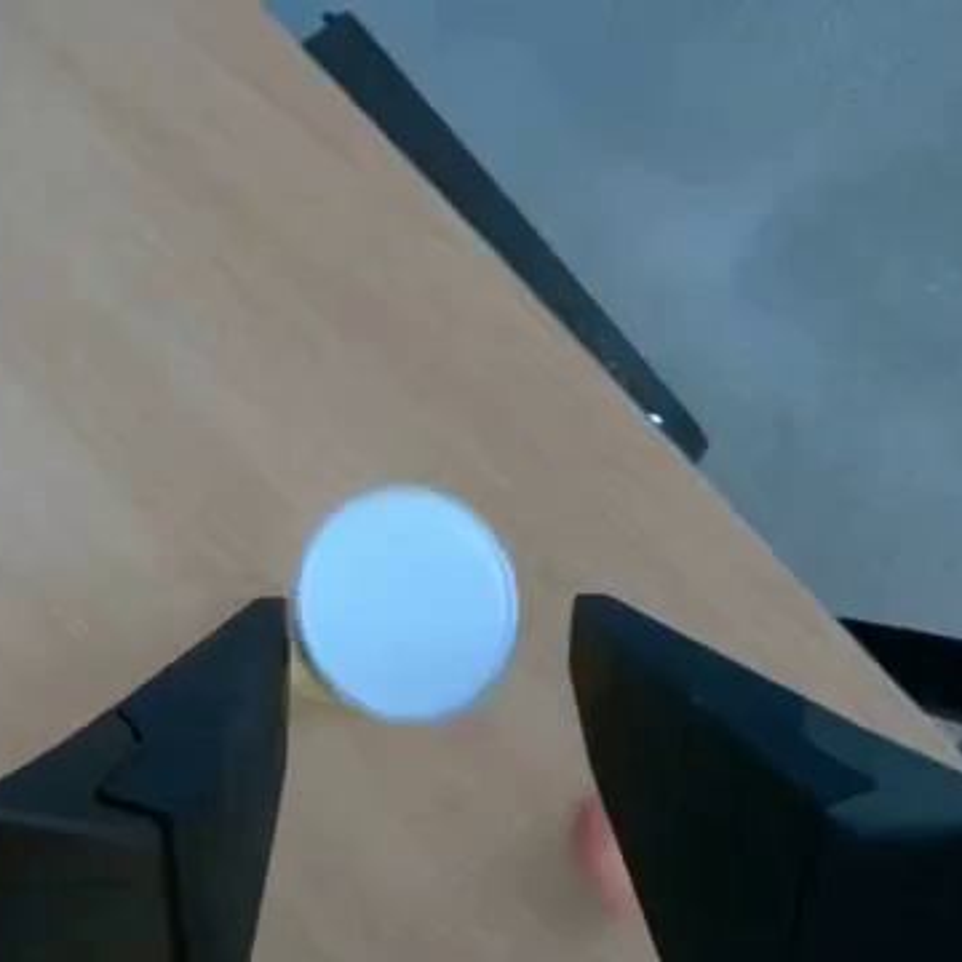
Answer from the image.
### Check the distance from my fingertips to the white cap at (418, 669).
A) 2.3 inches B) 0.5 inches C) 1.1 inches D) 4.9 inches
B)

